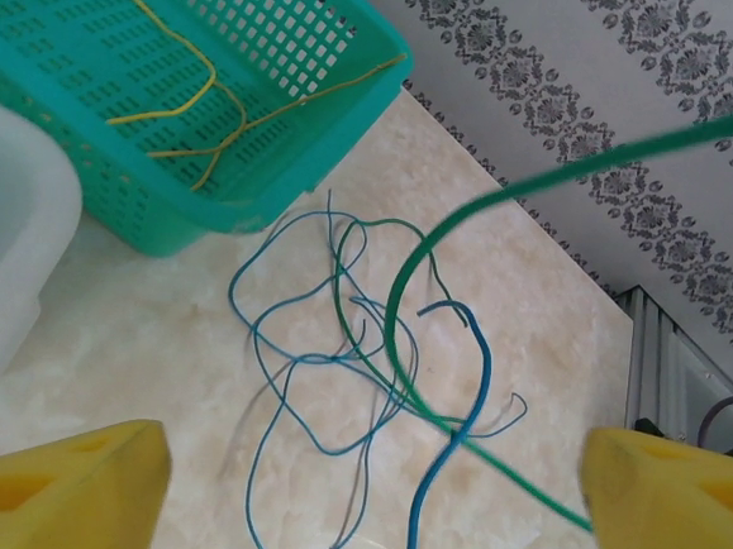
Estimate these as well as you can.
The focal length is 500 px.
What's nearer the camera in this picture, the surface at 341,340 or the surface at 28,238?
the surface at 28,238
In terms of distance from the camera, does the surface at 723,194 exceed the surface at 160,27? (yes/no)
yes
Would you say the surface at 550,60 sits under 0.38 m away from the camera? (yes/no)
no
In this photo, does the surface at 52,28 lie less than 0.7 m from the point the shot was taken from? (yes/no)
yes
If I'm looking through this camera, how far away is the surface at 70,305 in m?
0.258 m
